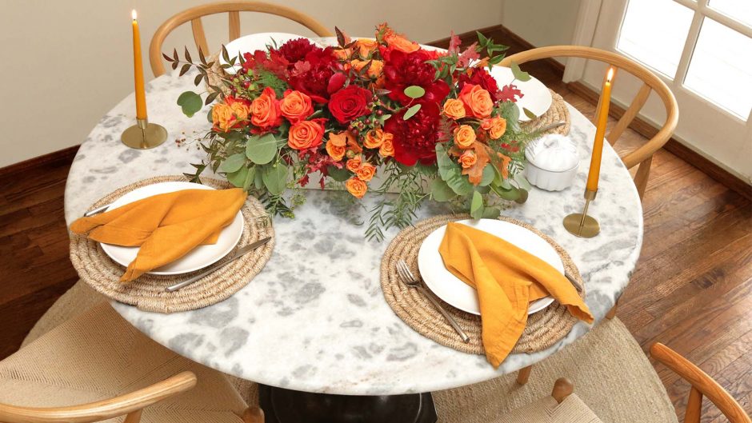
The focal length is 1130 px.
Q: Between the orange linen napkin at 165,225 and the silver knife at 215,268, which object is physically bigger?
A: The orange linen napkin
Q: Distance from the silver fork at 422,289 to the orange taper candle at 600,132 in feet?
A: 1.5 ft
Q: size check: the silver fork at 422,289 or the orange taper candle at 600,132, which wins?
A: The orange taper candle
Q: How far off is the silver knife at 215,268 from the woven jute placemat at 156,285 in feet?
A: 0.4 ft
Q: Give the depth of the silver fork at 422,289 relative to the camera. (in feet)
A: 6.7 ft
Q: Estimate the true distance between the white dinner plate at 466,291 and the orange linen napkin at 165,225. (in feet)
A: 1.9 ft
